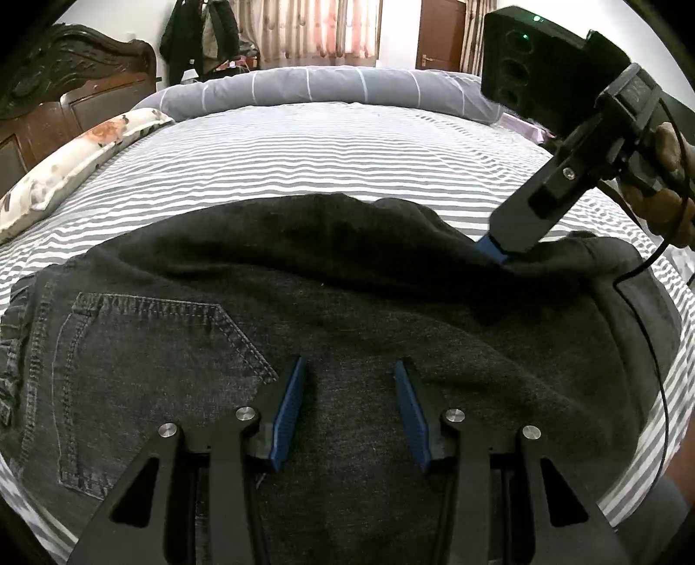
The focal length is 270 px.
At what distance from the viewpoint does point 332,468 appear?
8.6 cm

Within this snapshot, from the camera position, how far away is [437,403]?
0.080 m

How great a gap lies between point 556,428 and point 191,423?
16.4 centimetres

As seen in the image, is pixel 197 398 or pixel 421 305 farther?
pixel 421 305

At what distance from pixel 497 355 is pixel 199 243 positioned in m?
0.165

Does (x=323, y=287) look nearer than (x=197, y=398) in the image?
No

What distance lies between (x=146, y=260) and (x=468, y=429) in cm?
17.8

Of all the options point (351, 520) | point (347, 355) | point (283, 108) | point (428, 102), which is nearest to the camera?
point (351, 520)

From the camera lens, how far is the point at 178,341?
0.369 feet

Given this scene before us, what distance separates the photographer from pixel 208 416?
0.093m

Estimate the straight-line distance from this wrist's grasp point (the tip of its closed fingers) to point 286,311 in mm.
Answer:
40

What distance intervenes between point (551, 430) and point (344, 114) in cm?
69.5

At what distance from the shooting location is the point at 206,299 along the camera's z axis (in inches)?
5.06

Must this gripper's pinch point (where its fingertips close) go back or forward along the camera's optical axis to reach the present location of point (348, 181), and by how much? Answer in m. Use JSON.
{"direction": "forward", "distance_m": 0.125}

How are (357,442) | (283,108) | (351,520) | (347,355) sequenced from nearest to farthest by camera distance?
(351,520) → (357,442) → (347,355) → (283,108)

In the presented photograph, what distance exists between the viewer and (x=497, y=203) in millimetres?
262

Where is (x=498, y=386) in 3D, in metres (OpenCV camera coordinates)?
(0.066, 0.041, 0.100)

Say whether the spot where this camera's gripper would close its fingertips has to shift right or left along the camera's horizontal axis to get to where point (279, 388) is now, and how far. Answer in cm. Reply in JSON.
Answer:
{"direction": "left", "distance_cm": 2.4}

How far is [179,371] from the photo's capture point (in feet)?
0.339

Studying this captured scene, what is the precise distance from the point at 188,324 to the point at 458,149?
48.9 cm

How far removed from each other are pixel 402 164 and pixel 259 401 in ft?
1.053

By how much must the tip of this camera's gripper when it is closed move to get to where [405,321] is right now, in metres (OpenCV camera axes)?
(0.029, -0.021, 0.000)

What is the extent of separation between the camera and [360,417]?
10.3 cm

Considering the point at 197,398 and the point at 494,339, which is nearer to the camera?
the point at 197,398

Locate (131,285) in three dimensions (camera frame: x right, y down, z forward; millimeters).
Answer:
(-127, -4, 118)

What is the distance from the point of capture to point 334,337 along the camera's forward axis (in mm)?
126

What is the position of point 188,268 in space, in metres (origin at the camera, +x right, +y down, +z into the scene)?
(-0.090, -0.014, 0.131)
